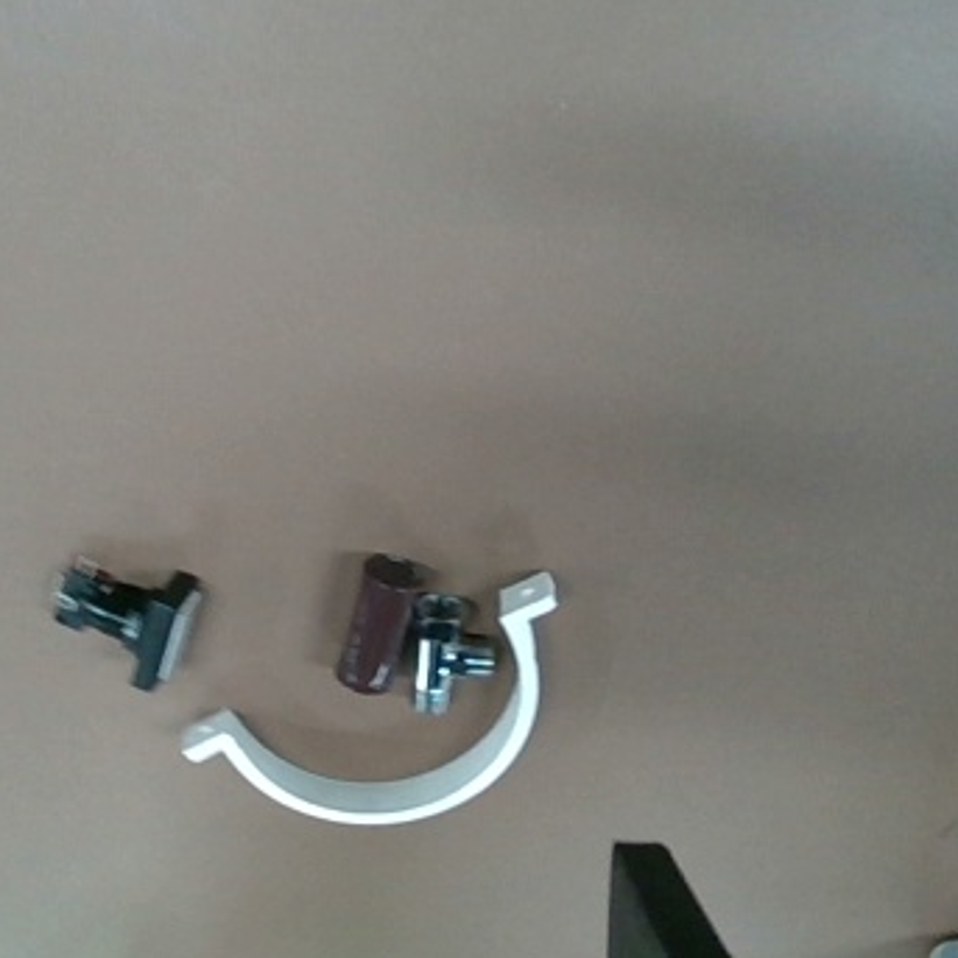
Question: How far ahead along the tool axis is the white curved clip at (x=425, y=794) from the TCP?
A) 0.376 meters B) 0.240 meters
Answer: A)

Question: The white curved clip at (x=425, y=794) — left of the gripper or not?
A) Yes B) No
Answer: B)

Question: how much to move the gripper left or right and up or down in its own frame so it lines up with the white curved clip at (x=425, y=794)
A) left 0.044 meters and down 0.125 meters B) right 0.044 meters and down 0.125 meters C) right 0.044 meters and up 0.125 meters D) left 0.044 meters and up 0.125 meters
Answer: B)

